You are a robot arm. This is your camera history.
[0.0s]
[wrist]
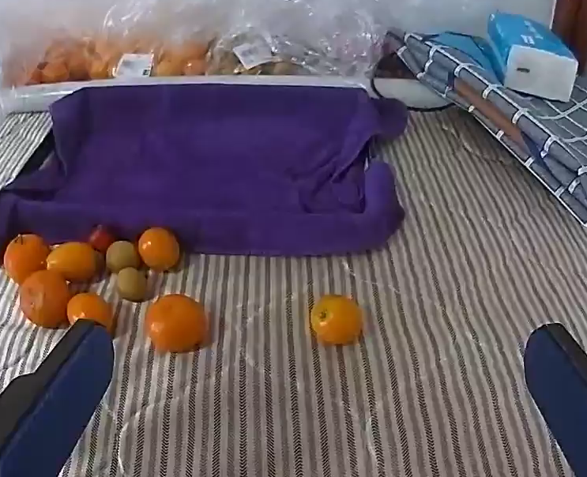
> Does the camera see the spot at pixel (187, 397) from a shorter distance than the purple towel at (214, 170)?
Yes
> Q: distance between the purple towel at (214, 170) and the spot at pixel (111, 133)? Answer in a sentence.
A straight line from the purple towel at (214, 170) to the spot at pixel (111, 133) would be 14.3 cm long.
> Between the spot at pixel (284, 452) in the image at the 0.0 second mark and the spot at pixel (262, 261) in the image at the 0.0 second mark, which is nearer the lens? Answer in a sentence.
Between the spot at pixel (262, 261) in the image at the 0.0 second mark and the spot at pixel (284, 452) in the image at the 0.0 second mark, the one more in the foreground is the spot at pixel (284, 452) in the image at the 0.0 second mark.
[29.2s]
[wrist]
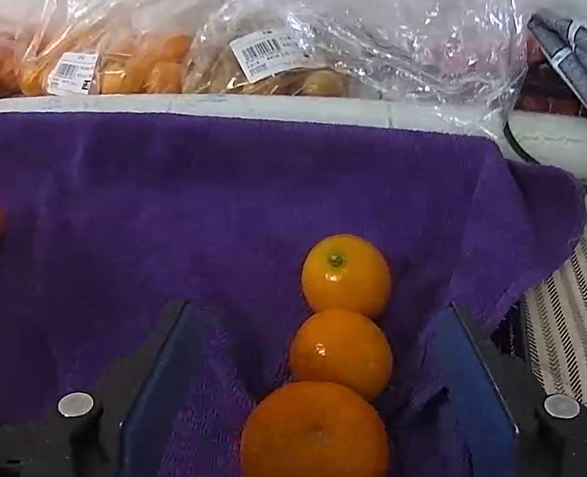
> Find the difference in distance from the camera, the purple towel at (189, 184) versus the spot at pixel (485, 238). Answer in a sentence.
Taking the spot at pixel (485, 238) as the reference, the purple towel at (189, 184) is farther away by 7.0 cm.
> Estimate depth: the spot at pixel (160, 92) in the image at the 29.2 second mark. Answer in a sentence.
The camera is separated from the spot at pixel (160, 92) in the image at the 29.2 second mark by 30.6 cm.
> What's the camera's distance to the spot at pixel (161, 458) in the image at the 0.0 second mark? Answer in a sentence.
Relative to the camera, the spot at pixel (161, 458) in the image at the 0.0 second mark sits at a depth of 26.6 cm.
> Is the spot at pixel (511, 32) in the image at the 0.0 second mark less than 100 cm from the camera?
Yes
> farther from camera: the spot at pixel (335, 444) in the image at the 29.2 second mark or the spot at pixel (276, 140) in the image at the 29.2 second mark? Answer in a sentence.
From the camera's viewpoint, the farther of the spot at pixel (335, 444) in the image at the 29.2 second mark and the spot at pixel (276, 140) in the image at the 29.2 second mark is the spot at pixel (276, 140) in the image at the 29.2 second mark.
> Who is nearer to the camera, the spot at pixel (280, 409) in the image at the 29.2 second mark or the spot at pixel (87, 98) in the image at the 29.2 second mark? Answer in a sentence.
Of the spot at pixel (280, 409) in the image at the 29.2 second mark and the spot at pixel (87, 98) in the image at the 29.2 second mark, the lower depth value goes to the spot at pixel (280, 409) in the image at the 29.2 second mark.
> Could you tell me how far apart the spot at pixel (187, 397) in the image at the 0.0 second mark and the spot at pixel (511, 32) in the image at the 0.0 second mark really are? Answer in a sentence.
The vector from the spot at pixel (187, 397) in the image at the 0.0 second mark to the spot at pixel (511, 32) in the image at the 0.0 second mark has a length of 51.6 cm.
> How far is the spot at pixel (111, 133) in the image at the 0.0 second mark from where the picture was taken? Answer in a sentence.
The estimated depth of the spot at pixel (111, 133) in the image at the 0.0 second mark from the camera is 49.5 cm.
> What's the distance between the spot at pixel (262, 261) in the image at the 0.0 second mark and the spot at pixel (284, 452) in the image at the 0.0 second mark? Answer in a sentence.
Between the spot at pixel (262, 261) in the image at the 0.0 second mark and the spot at pixel (284, 452) in the image at the 0.0 second mark, the distance is 15.4 cm.
